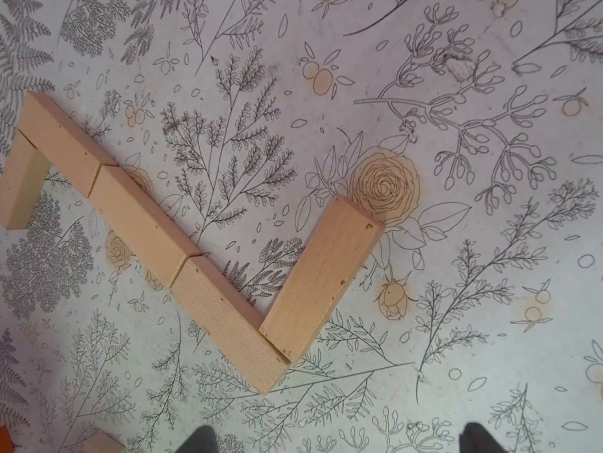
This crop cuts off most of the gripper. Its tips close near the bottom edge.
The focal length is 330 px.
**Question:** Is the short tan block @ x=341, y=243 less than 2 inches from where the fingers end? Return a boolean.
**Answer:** False

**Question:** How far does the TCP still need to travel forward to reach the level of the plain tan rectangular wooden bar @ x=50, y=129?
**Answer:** Approximately 19.3 centimetres.

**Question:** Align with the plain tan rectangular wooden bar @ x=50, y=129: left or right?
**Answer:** Left.

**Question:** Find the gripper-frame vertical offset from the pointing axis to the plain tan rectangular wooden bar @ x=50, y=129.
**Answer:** 5.7 centimetres up.

